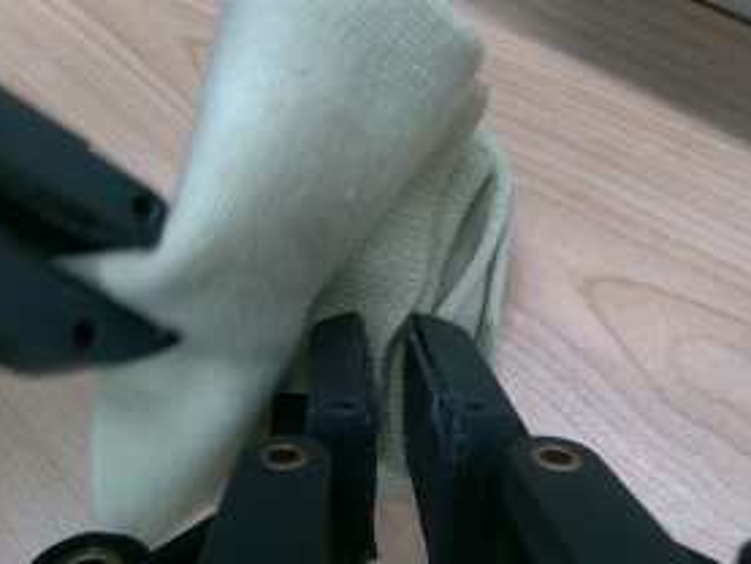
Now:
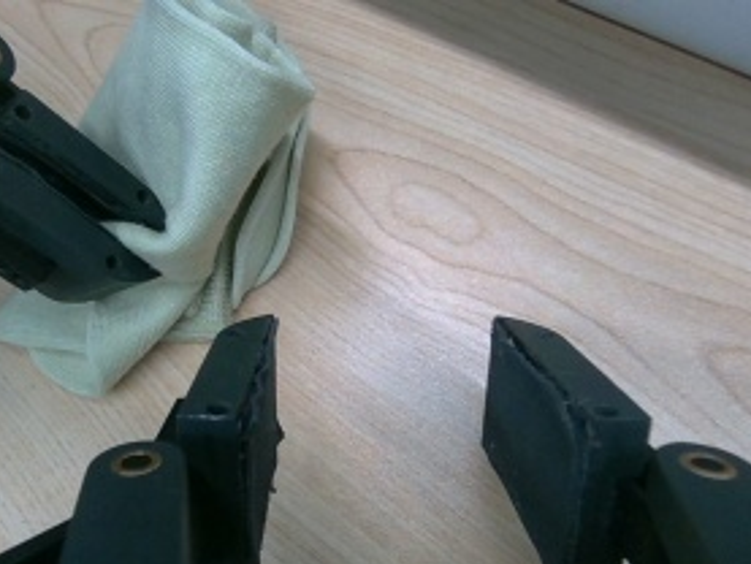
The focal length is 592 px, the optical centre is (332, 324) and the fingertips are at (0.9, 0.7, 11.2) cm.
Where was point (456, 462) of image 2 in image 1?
out of view
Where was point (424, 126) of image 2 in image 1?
[716, 257]
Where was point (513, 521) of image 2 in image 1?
out of view
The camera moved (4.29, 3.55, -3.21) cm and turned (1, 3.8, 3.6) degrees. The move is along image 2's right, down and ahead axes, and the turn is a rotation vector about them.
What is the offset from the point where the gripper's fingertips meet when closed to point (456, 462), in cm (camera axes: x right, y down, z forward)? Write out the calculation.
Match in image 1: out of view, so can't triangulate
Estimated depth ≈ 12.4 cm
Right of the camera = (x − centre x) × depth / focal length = (456 − 332) × 12.4 / 592 = 2.6 cm
Down from the camera = (y − centre y) × depth / focal length = (462 − 324) × 12.4 / 592 = 2.9 cm
From the fingertips = (right, down, depth) − fingertips = (2.6, 2.9, 12.4) − (0.9, 0.7, 11.2) = (1.7, 2.2, 1.2) cm
Would the fingertips close on that exact spot? no
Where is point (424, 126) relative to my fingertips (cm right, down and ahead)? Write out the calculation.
Match in image 1: (716, 257)
Lens distortion: small
With the camera's turn undone = (716, 257) rotated by (-1, -3.8, -3.6) degrees = (657, 248)
Parallax in x = 657 − 424 = 233 px
Pixels from centre = 657 − 332 = 325 px
Depth = (focal length × move right − pixels from centre × move ahead) / parallax = (592 × 4.29 − 325 × (-3.21)) / 233 = (2539.68 − (-1043.25)) / 233 = 3582.93 / 233 = 15.4 cm
Right of the camera = (x − centre x) × depth / focal length = (424 − 332) × 15.4 / 592 = 2.4 cm
Down from the camera = (y − centre y) × depth / focal length = (126 − 324) × 15.4 / 592 = -5.2 cm
From the fingertips = (right, down, depth) − fingertips = (2.4, -5.2, 15.4) − (0.9, 0.7, 11.2) = (1.5, -5.9, 4.2) cm
Would the fingertips close on that exact spot? no
